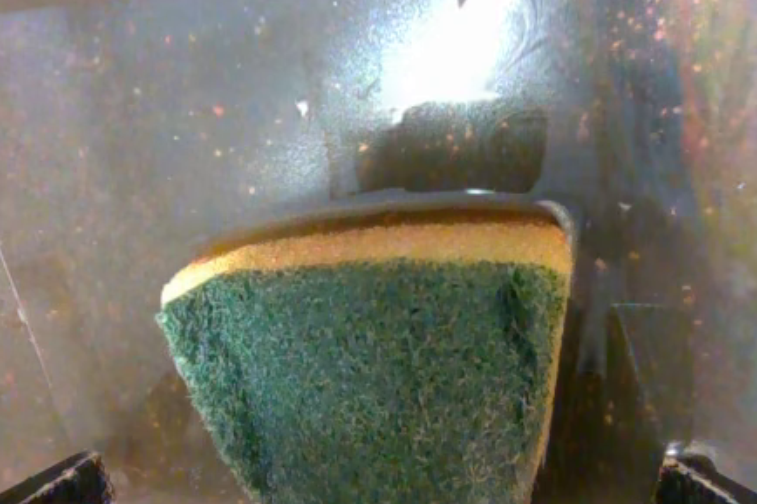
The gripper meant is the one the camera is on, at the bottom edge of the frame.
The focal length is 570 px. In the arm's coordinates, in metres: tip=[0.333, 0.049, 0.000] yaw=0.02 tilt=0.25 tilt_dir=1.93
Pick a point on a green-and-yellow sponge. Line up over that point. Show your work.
Green-and-yellow sponge: at (368, 384)
Going straight down, the gripper lands at: (377, 484)
Offset right in the picture ≈ -0.001 m
Offset up in the picture ≈ 0.023 m
Picture right, in the arm's axes = (cos(yaw), sin(yaw)) = (cos(0.02), sin(0.02)) = (1.000, 0.020)
Picture up, in the arm's axes = (-sin(yaw), cos(yaw)) = (-0.020, 1.000)
Move = offset right × picture right + offset up × picture up = -0.001 × (1.000, 0.020) + 0.023 × (-0.020, 1.000) = (-0.001, 0.023) m
New position = tip + move = (0.333, 0.049) + (-0.001, 0.023) = (0.332, 0.072) m
Length of the move = √((-0.001)² + 0.023²) = 0.023 m
Lined up already (within 0.02 m)? 0.023 ≥ 0.02, so no
